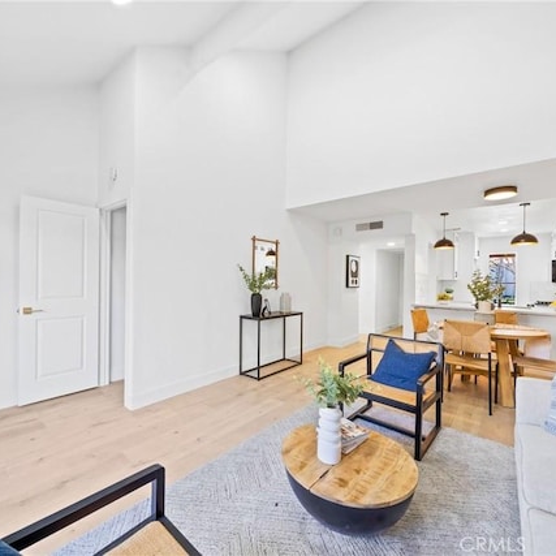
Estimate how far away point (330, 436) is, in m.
1.65
